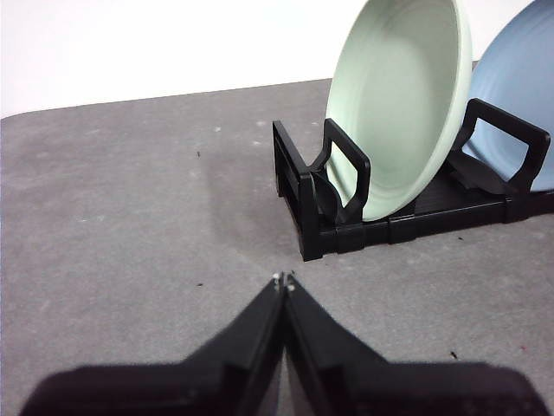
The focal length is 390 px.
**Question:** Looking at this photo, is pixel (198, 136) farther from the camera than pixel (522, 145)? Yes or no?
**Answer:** Yes

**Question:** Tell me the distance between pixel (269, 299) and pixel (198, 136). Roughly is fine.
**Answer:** 48 centimetres

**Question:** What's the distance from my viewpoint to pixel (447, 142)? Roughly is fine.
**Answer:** 25 centimetres

